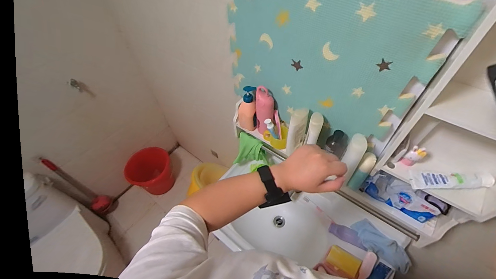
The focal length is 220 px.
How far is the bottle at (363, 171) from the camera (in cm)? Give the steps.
Edge pixels: (373, 153), (352, 189)
Real span ≈ 13.1 cm
Apparent span = √((373 − 352)² + (189 − 153)²) = 42 px
Depth = focal length × real span / apparent span = 220 × 13.1 / 42 = 68.6 cm
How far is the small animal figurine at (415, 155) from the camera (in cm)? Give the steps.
Edge pixels: (405, 165), (424, 147)
Real span ≈ 6.5 cm
Apparent span = √((424 − 405)² + (165 − 147)²) = 26 px
Depth = focal length × real span / apparent span = 220 × 6.5 / 26 = 55.0 cm
